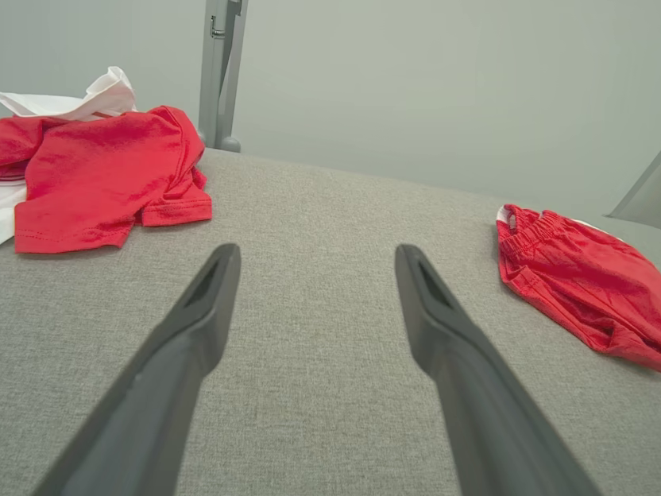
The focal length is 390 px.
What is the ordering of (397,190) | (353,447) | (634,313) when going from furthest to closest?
(397,190) > (634,313) > (353,447)

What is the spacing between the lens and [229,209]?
1.128ft

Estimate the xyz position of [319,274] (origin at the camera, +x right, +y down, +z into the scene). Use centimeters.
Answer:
(-0.8, 2.1, 30.4)

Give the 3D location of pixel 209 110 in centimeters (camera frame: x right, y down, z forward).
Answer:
(-22.2, -25.4, 69.0)

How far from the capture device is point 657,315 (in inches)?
12.64

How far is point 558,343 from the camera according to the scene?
12.51 inches

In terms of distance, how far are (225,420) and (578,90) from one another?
2.812 feet

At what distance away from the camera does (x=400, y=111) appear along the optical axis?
2.434 ft

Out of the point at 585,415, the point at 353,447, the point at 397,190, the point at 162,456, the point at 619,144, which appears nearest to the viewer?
the point at 162,456

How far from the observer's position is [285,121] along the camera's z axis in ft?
2.388

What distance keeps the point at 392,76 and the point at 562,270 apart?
19.25 inches

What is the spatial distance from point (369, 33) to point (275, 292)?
551 mm

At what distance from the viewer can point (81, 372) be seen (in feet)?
0.671

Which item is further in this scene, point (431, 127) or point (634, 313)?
point (431, 127)

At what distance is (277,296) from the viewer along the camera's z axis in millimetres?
277

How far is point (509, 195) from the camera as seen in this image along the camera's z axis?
893 mm

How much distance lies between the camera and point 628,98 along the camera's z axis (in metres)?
0.770

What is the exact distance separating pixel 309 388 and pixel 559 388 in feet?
0.604

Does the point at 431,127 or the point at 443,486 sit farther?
the point at 431,127

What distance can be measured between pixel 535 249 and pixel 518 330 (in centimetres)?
8.8

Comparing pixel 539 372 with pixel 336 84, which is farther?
pixel 336 84

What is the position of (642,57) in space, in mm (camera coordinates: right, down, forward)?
(579, -354, 720)

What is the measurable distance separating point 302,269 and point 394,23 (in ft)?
1.761
